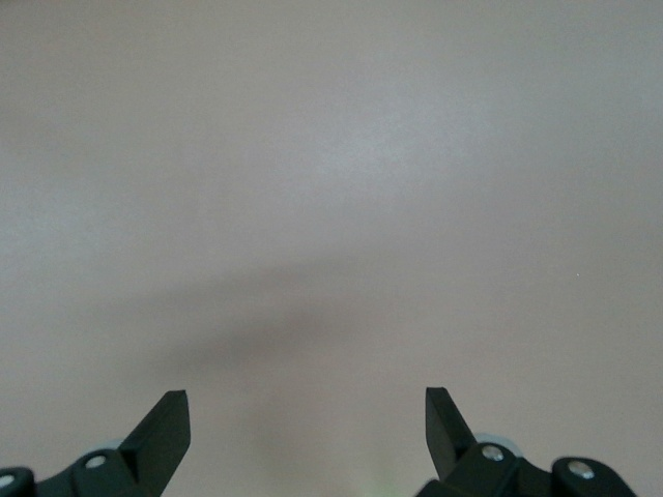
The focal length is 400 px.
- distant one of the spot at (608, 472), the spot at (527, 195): the spot at (527, 195)
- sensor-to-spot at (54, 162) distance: 62.0 cm
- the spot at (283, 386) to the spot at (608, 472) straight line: 61.7 cm
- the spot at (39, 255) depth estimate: 63.7 cm
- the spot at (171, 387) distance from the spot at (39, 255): 30.0 cm
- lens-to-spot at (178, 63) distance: 60.4 cm
